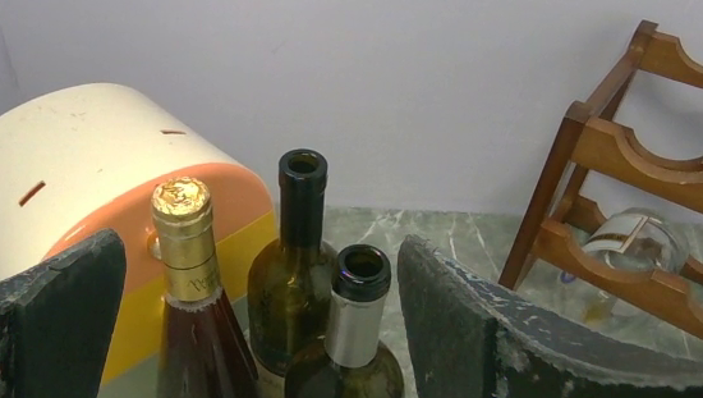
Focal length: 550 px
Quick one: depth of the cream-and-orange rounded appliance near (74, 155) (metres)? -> 0.379 metres.
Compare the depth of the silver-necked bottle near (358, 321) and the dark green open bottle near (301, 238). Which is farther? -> The dark green open bottle.
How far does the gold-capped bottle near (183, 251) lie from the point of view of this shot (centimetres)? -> 26.0 centimetres.
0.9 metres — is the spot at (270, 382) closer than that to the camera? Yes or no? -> Yes.
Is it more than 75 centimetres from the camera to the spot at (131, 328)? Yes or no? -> No.
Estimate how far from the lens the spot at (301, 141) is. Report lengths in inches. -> 26.6 inches.
